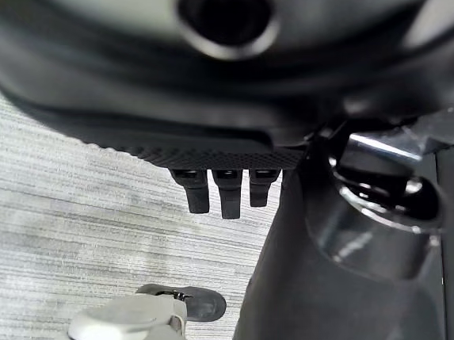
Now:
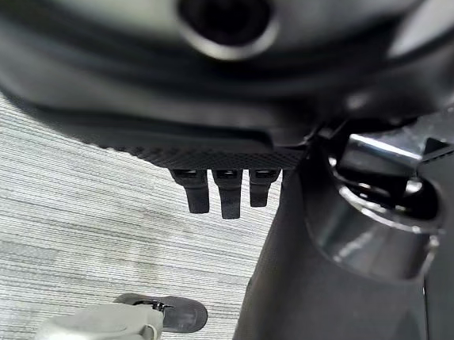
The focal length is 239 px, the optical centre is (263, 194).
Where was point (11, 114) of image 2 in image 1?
hidden
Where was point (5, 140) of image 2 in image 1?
[24, 137]
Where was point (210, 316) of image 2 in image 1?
[228, 306]
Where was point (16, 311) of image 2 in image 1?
[43, 302]
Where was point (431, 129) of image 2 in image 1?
moved
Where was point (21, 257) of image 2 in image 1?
[46, 250]
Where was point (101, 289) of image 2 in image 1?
[123, 280]
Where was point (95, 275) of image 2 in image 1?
[117, 266]
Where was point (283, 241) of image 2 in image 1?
on the gripper
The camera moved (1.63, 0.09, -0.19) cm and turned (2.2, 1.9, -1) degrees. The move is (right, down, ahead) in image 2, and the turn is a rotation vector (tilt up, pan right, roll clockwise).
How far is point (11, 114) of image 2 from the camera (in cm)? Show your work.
Match in image 1: hidden, so can't triangulate
Estimated depth: about 46.4 cm
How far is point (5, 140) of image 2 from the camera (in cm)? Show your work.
Match in image 1: (24, 137)
Lens distortion: small
Corrected for the turn = (24, 137) rotated by (-2.2, -1.9, 1) degrees = (11, 141)
Shift in x = 11 - 5 = 6 px, too small to triangulate
Estimated depth: about 45.0 cm
